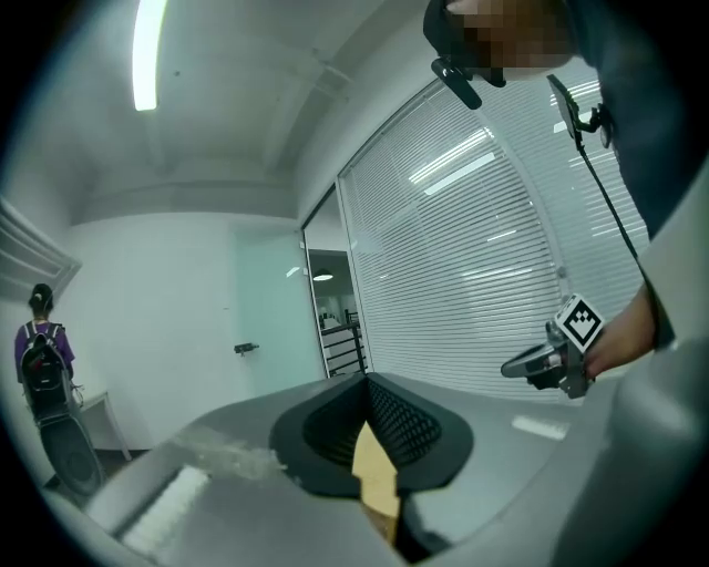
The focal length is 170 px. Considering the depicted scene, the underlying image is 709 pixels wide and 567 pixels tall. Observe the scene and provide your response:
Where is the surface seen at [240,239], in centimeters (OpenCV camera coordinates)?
(-125.2, -48.9, 157.7)

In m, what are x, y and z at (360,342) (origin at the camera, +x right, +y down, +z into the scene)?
(0.067, 0.905, 2.514)

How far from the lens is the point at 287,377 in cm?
156.6

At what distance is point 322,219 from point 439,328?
227.9cm

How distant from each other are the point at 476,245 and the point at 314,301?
1705 mm

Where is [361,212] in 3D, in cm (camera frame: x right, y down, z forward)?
(3.9, -52.4, 114.8)

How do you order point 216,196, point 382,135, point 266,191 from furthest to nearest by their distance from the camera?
1. point 266,191
2. point 216,196
3. point 382,135

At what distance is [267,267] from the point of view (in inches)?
66.75

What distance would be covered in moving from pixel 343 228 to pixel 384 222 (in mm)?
398

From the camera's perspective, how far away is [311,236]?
2292 mm

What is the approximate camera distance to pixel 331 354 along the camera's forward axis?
2.226m

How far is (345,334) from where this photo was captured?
2.433 meters

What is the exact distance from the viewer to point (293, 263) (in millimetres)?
1877

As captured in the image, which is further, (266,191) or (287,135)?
(266,191)

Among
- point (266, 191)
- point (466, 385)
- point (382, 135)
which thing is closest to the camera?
point (466, 385)

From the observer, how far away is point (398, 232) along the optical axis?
92.8 centimetres

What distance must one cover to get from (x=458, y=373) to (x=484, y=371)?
0.434ft

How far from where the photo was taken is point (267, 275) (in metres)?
1.683

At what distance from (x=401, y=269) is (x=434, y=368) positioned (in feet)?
1.867

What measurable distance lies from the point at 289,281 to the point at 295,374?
103.0 centimetres

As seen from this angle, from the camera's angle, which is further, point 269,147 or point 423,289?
point 269,147

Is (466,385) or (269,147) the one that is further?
(269,147)

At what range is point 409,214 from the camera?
0.862m
